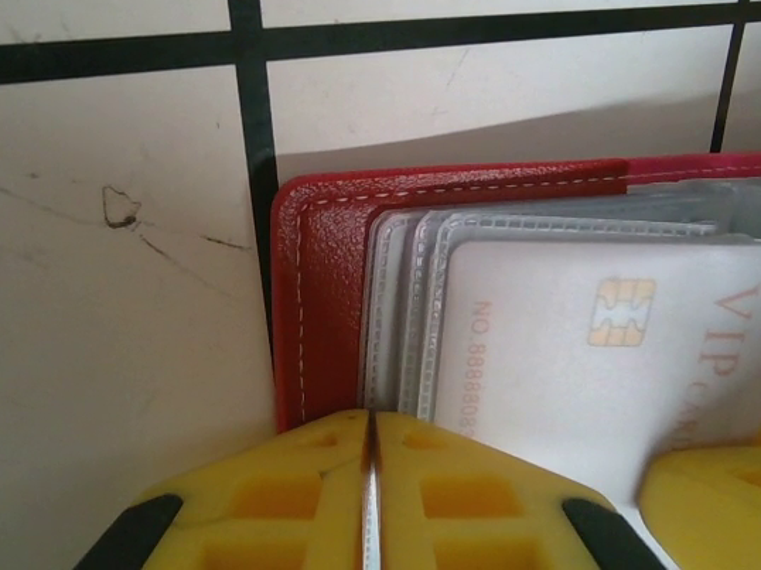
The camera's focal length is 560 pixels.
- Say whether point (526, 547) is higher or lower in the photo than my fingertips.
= lower
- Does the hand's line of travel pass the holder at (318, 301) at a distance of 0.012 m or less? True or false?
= false
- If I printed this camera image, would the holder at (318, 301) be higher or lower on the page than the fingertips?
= higher
